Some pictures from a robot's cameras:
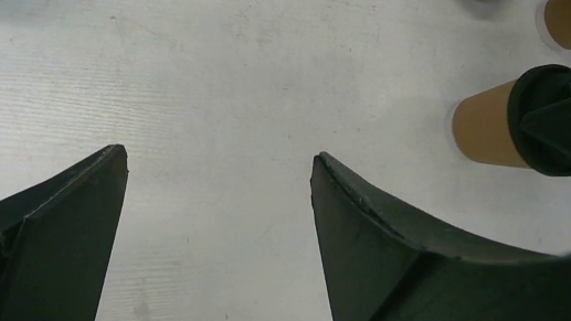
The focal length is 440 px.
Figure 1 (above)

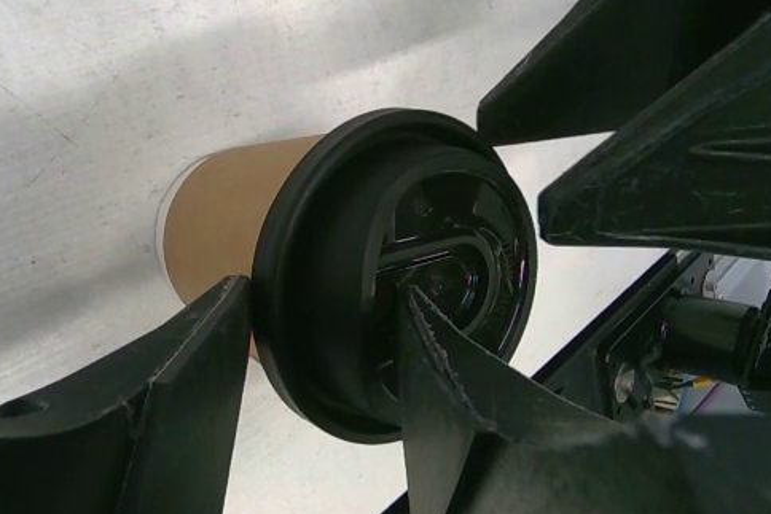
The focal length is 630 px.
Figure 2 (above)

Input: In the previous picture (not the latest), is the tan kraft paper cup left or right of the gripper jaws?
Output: right
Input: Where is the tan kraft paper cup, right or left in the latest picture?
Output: left
